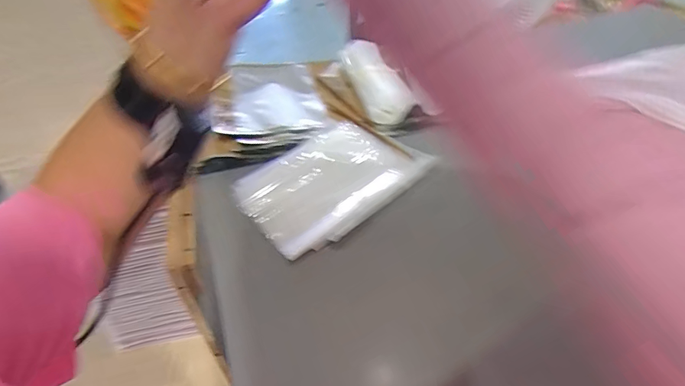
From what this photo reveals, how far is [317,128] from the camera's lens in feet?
2.580

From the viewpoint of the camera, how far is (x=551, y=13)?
1.637 m

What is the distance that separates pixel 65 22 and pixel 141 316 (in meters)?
0.544

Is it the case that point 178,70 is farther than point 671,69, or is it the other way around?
point 671,69

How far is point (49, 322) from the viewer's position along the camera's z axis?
252 mm

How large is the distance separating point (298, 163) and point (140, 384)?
0.520 meters

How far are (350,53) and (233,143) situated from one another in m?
0.363

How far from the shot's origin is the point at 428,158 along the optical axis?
0.722m

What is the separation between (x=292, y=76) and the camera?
915mm

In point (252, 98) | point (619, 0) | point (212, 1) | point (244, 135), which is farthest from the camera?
point (619, 0)

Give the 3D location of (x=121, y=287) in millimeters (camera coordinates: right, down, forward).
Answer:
(-401, 171, 778)

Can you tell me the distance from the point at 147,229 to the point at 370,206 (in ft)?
1.228

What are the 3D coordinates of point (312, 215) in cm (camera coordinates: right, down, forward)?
(-4.5, 3.2, 63.4)

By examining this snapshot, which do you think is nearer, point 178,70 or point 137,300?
point 178,70

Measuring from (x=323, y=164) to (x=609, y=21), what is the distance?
144.9 cm

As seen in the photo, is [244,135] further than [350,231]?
Yes

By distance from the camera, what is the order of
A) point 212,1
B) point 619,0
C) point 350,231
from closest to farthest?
point 212,1
point 350,231
point 619,0

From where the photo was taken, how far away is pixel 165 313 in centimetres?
86.7

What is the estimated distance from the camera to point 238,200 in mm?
659

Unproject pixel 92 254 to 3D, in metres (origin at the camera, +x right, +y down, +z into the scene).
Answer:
(-0.185, 0.046, 0.316)

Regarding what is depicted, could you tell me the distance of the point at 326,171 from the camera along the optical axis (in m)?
0.697

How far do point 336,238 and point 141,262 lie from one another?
383mm

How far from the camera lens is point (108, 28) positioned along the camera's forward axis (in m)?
0.607
